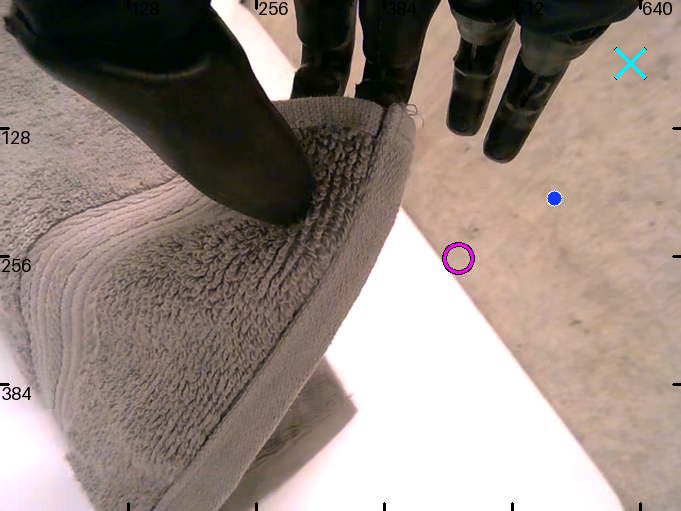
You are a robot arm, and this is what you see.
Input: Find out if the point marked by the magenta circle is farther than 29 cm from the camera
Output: Yes
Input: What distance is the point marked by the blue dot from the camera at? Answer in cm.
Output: 61.5
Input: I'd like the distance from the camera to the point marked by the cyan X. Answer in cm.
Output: 55.3
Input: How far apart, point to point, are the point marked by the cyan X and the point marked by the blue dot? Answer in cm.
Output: 19.6
